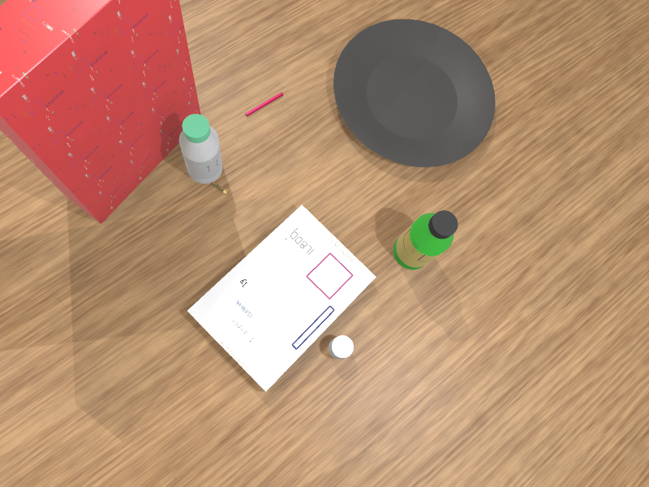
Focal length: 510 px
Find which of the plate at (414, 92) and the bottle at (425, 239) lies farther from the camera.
The plate, I'd say.
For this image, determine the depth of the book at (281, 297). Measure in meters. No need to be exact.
Close to 0.63 m.
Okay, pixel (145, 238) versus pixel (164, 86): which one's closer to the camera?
Pixel (164, 86) is closer to the camera.
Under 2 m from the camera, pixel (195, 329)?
Yes.
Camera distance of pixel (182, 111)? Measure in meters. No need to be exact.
Pixel (182, 111) sits about 0.64 m away.
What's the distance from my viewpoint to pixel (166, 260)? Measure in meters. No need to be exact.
About 0.65 m.
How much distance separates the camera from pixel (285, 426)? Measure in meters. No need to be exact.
Looks like 0.62 m.
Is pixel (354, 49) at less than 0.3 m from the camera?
No.
